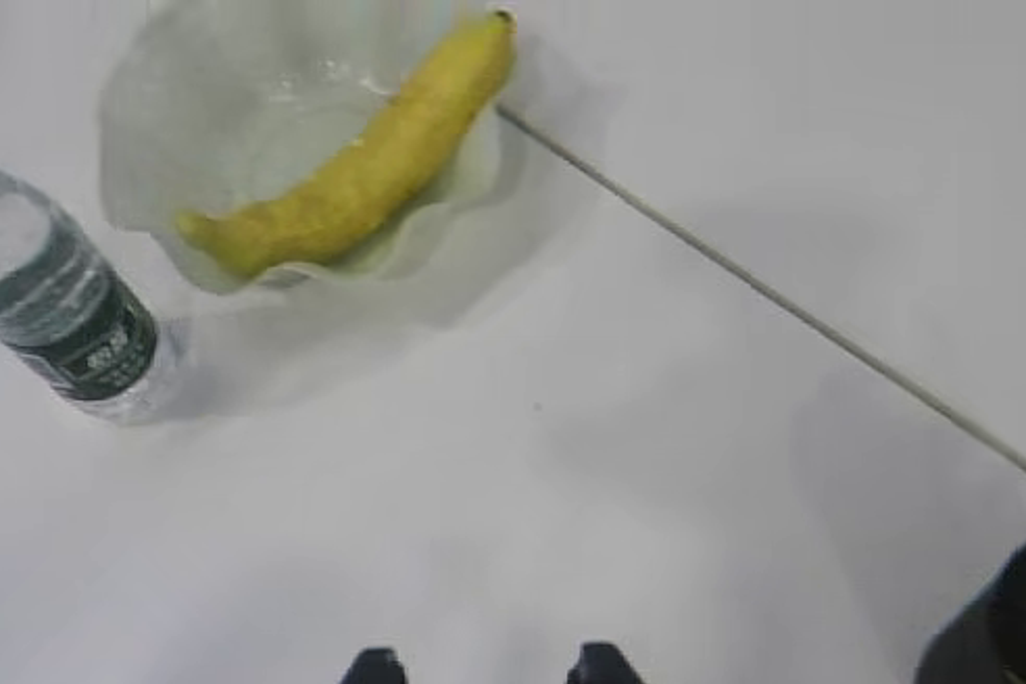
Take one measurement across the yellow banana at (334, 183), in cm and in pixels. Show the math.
Physical size ≈ 17.5 cm
Edges: (218, 262), (510, 67)
Size in the image = √((510 − 218)² + (262 − 67)²) = 351 px
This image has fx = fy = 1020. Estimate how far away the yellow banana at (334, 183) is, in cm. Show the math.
Depth = focal length × physical size / size in the image = 1020 × 17.5 / 351 = 50.9 cm
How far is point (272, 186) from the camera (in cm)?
57.6
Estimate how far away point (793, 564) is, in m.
0.446
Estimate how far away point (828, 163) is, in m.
0.529
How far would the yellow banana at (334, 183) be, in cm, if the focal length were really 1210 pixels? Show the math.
Depth = focal length × physical size / size in the image = 1210 × 17.5 / 351 = 60.3 cm
